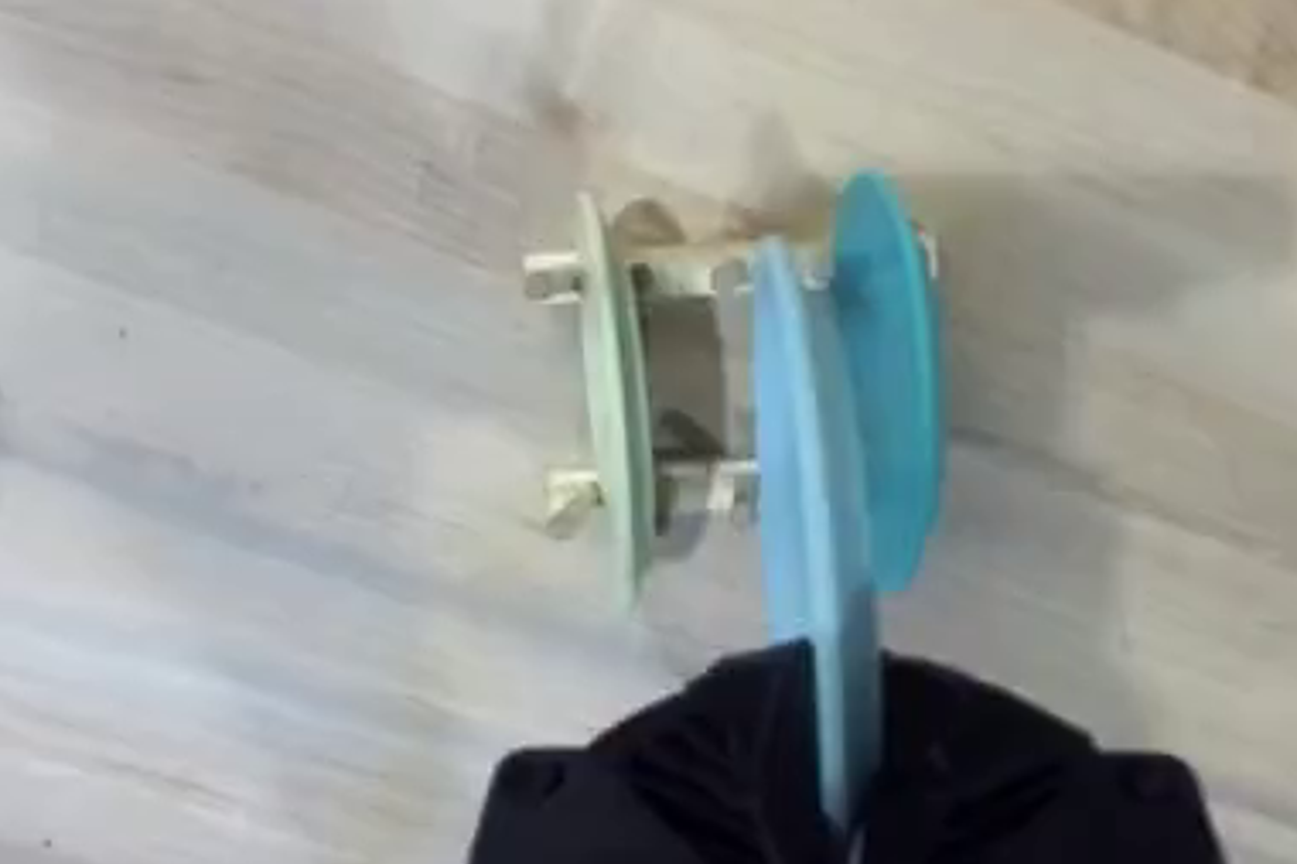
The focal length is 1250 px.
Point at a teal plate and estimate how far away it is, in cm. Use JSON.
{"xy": [906, 350], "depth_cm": 29.9}
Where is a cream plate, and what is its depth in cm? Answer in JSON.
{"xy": [609, 397], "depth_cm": 29.9}
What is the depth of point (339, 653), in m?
0.42
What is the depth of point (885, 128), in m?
0.39
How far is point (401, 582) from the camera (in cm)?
41.9
